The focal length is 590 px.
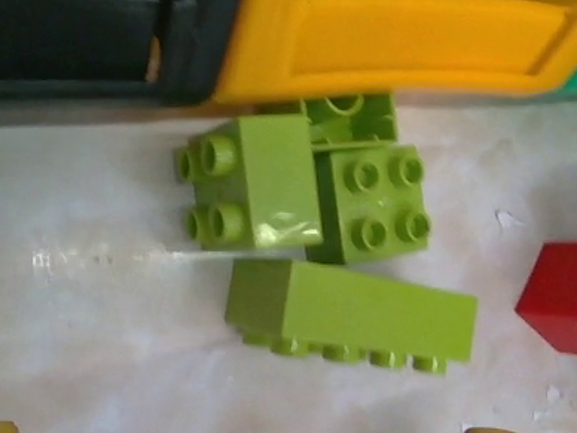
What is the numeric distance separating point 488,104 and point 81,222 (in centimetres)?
15.6

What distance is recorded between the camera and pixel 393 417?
19.4 cm

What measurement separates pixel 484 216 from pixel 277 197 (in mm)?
111

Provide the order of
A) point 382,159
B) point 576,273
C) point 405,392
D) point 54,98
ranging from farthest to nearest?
point 576,273
point 405,392
point 382,159
point 54,98

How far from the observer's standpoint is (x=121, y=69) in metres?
0.115

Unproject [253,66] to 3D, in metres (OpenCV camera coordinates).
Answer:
(-0.008, -0.032, 0.126)

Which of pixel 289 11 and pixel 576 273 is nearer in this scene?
pixel 289 11

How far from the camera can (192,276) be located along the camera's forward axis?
0.524ft

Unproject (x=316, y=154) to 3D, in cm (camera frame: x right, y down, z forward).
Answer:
(0.7, -1.7, 16.7)

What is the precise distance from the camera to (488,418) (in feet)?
0.713

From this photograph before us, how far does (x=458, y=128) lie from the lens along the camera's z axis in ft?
0.710

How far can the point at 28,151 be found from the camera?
139mm

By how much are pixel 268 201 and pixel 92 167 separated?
47 millimetres

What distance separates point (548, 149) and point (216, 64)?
16.7 cm

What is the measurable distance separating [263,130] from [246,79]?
0.014 metres

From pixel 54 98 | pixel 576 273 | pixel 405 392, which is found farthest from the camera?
pixel 576 273

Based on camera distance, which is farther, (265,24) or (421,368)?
(421,368)

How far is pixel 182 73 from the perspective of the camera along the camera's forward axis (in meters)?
0.121

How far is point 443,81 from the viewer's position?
16.4 centimetres

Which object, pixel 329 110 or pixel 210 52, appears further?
pixel 329 110

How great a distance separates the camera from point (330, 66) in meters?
0.141

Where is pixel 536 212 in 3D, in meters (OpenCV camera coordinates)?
(0.096, -0.002, 0.236)

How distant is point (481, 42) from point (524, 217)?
92mm
